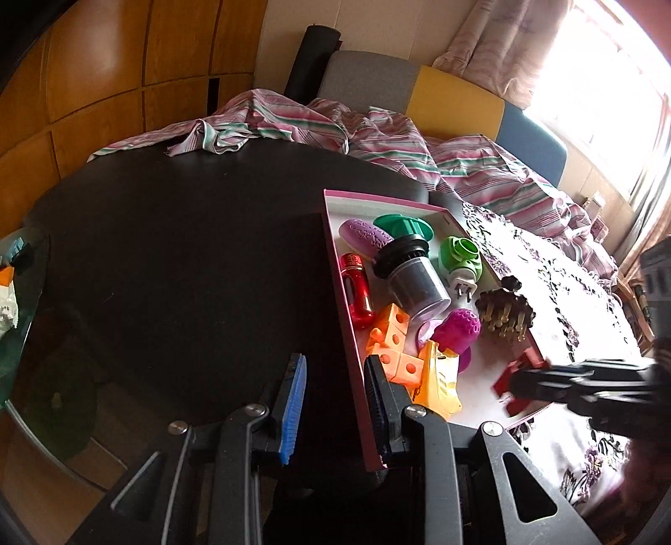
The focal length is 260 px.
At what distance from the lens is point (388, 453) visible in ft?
0.217

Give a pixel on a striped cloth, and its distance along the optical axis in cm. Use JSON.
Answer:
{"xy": [336, 126], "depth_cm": 55.7}

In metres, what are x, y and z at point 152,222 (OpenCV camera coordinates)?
(-0.233, -0.091, 0.263)

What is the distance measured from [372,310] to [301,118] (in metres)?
0.635

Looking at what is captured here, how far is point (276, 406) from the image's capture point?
82mm

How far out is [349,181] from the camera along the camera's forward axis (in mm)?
421

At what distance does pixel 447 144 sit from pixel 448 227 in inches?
22.31

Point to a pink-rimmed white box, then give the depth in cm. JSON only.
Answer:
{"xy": [341, 268], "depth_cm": 22.4}

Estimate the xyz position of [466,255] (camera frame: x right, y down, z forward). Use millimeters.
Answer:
(146, -41, 252)

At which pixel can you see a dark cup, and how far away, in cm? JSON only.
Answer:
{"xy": [413, 277], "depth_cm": 20.6}

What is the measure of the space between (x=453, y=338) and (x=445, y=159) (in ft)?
2.319

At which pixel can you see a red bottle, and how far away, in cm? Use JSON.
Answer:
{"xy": [357, 285], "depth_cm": 21.1}

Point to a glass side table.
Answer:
(21, 302)

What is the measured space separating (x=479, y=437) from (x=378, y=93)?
1.122 m

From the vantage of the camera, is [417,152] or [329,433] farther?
[417,152]

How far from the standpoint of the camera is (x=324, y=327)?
0.213 metres

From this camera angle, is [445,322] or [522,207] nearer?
[445,322]

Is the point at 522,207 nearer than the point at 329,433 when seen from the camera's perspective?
No

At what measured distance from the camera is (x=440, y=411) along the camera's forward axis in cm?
14.3

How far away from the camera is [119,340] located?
0.160 metres

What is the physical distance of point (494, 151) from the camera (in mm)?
654

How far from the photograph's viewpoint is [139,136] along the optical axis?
49.9 cm
